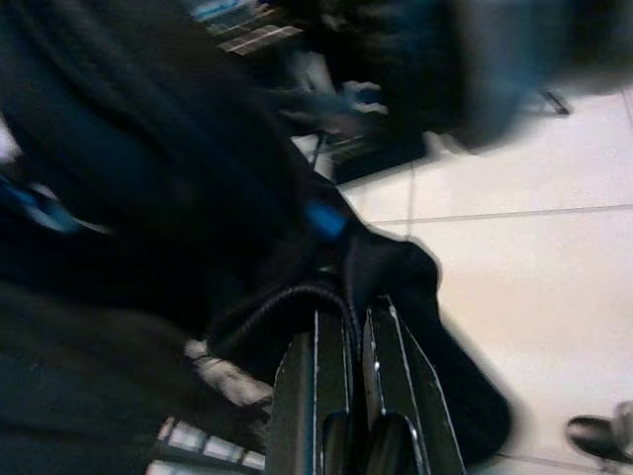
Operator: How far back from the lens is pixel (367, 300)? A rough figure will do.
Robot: 9 cm
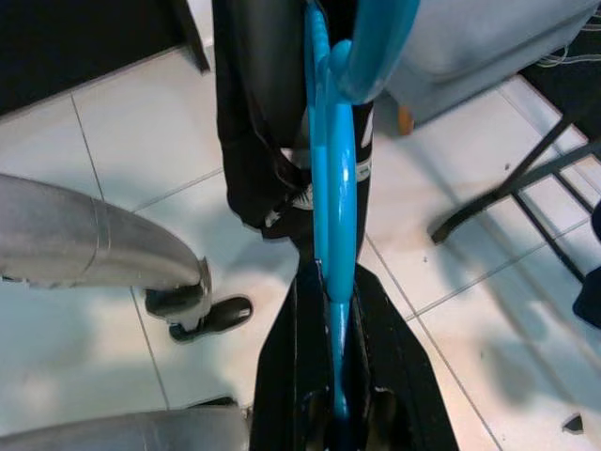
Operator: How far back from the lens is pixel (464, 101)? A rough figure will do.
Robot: 102 cm
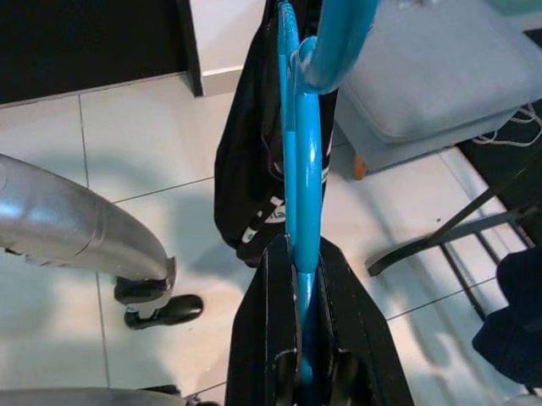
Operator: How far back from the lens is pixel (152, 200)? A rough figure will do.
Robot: 98 cm
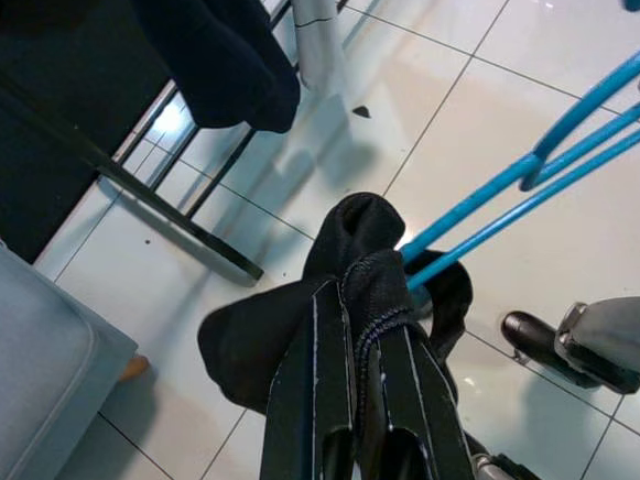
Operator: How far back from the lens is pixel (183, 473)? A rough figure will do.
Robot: 86 cm
